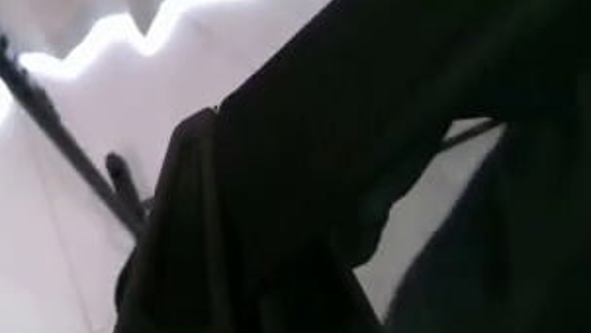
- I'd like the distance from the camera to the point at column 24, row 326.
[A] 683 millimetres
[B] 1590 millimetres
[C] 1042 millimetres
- [C]
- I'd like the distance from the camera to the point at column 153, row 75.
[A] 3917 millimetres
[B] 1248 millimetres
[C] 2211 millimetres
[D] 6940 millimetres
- [B]
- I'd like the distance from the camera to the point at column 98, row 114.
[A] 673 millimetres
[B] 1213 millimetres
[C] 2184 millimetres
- [B]
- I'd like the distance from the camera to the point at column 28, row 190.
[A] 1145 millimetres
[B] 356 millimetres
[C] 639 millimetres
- [A]
